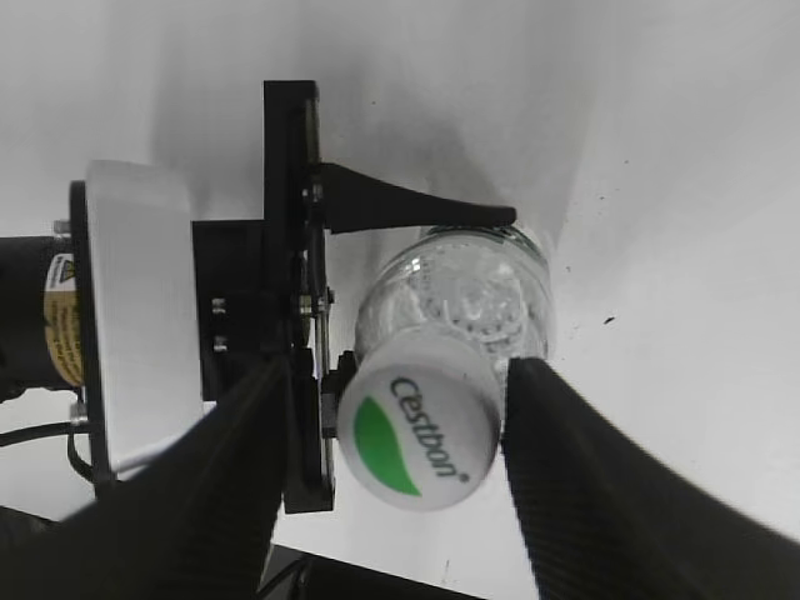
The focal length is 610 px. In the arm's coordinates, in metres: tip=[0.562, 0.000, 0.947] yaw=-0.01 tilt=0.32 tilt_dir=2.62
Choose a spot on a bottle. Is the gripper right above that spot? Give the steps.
Bottle: at (459, 306)
Spot straight below the gripper: (397, 405)
Error right in the picture ≈ 0.005 m
Error up in the picture ≈ 0.005 m
Picture right, in the arm's axes = (cos(yaw), sin(yaw)) = (cos(-0.01), sin(-0.01)) = (1.000, -0.010)
Picture up, in the arm's axes = (-sin(yaw), cos(yaw)) = (0.010, 1.000)
Move = error right × picture right + error up × picture up = 0.005 × (1.000, -0.010) + 0.005 × (0.010, 1.000) = (0.005, 0.005) m
Goal = tip + move = (0.562, 0.000) + (0.005, 0.005) = (0.567, 0.005) m
Distance to move = √(0.005² + 0.005²) = 0.007 m
Lined up (within 0.02 m)? 0.007 < 0.02, so yes
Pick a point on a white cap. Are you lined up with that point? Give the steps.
White cap: at (420, 415)
Spot straight below the gripper: (397, 405)
Error right in the picture ≈ 0.007 m
Error up in the picture ≈ 0.003 m
Picture right, in the arm's axes = (cos(yaw), sin(yaw)) = (cos(-0.01), sin(-0.01)) = (1.000, -0.010)
Picture up, in the arm's axes = (-sin(yaw), cos(yaw)) = (0.010, 1.000)
Move = error right × picture right + error up × picture up = 0.007 × (1.000, -0.010) + 0.003 × (0.010, 1.000) = (0.007, 0.003) m
Goal = tip + move = (0.562, 0.000) + (0.007, 0.003) = (0.569, 0.003) m
Distance to move = √(0.007² + 0.003²) = 0.008 m
Lined up (within 0.02 m)? 0.008 < 0.02, so yes
